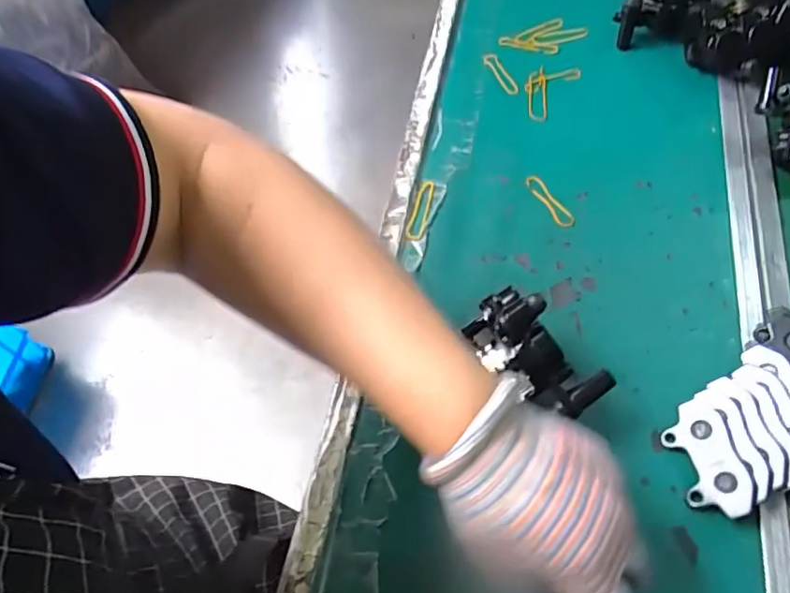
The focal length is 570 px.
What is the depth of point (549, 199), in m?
0.472
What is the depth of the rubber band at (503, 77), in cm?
55.0
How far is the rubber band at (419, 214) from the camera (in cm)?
47.0
